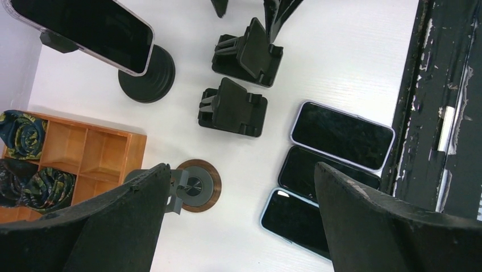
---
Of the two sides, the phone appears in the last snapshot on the right.
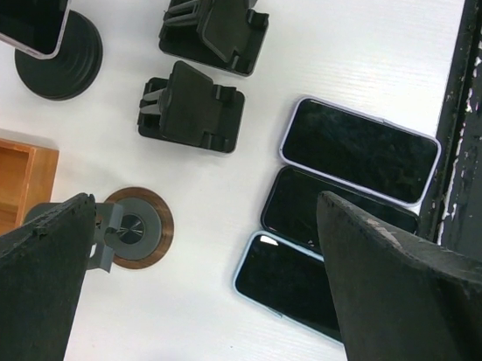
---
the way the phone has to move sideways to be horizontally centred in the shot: left.
